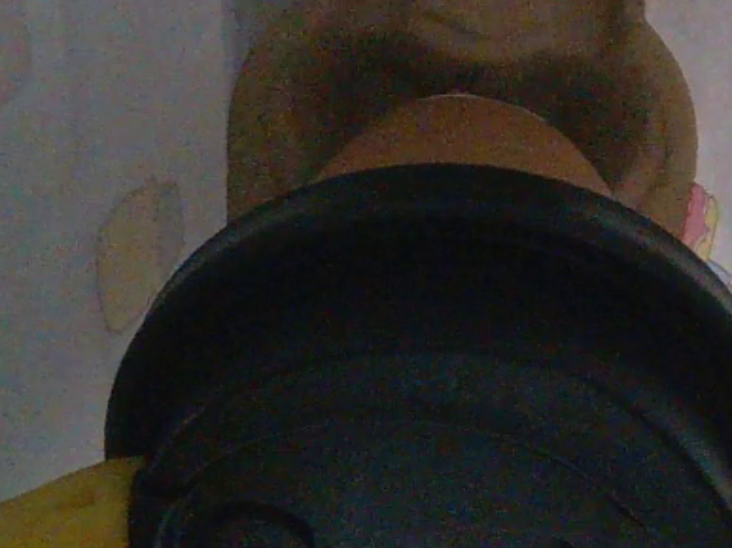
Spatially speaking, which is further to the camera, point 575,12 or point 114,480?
point 575,12

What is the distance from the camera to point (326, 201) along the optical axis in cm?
7.6

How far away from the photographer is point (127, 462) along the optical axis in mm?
94

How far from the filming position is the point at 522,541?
74 millimetres

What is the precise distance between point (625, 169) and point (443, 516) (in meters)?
0.127

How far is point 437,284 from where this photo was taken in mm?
72

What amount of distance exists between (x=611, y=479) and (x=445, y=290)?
2.3 centimetres

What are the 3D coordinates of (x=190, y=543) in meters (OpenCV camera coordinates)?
(-0.018, 0.028, 0.080)

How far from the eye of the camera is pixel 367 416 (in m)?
0.067

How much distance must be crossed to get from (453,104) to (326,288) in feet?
0.268

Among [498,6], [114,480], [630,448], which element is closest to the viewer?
[630,448]

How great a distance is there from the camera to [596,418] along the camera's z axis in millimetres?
66

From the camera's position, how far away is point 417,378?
66 millimetres

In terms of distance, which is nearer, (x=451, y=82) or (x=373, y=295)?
(x=373, y=295)

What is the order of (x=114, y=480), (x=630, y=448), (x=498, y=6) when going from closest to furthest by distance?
(x=630, y=448) < (x=114, y=480) < (x=498, y=6)

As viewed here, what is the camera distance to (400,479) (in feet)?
0.234

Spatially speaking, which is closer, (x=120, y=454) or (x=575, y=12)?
(x=120, y=454)

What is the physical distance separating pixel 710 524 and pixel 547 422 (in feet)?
0.065

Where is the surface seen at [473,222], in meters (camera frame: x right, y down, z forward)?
(0.011, -0.005, 0.074)

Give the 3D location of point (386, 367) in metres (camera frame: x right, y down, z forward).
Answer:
(0.002, 0.008, 0.066)

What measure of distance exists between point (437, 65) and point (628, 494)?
11.7cm

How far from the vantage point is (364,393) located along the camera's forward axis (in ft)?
0.220
